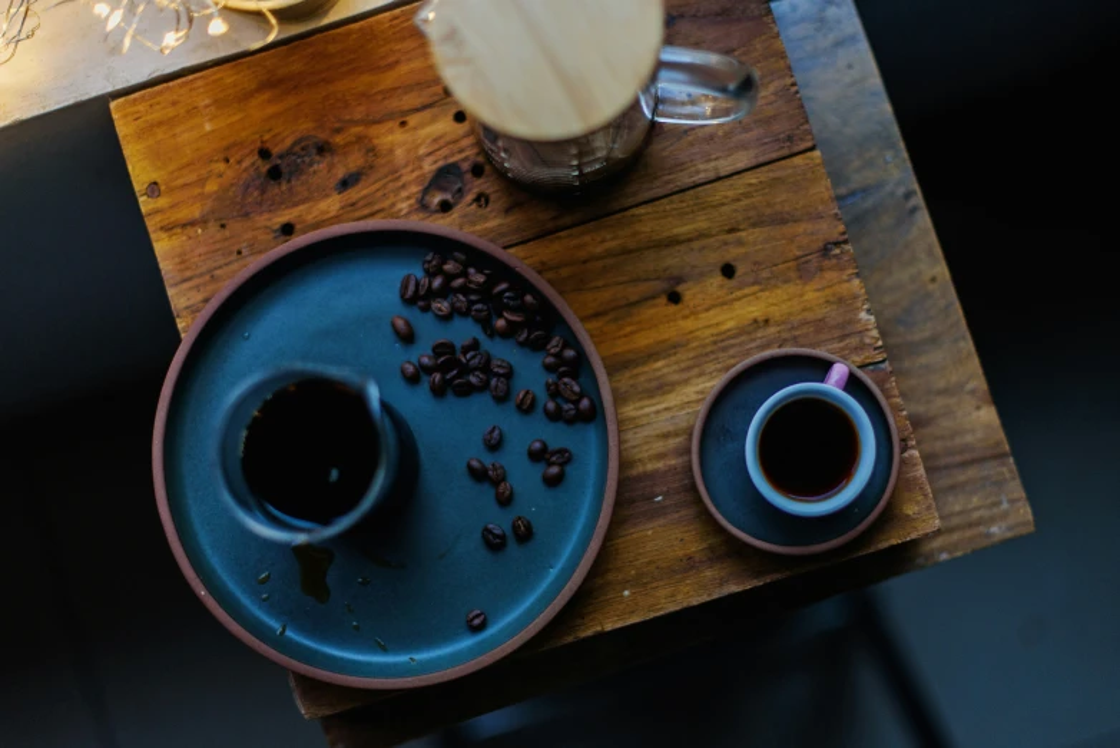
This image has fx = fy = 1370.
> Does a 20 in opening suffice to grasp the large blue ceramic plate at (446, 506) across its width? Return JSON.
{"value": true}
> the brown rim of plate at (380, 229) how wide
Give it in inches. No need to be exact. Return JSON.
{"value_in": 10}
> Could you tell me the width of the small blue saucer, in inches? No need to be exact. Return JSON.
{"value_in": 5}
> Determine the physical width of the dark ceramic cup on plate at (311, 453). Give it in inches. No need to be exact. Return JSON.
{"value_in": 4}
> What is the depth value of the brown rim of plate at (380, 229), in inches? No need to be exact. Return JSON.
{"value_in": 31}
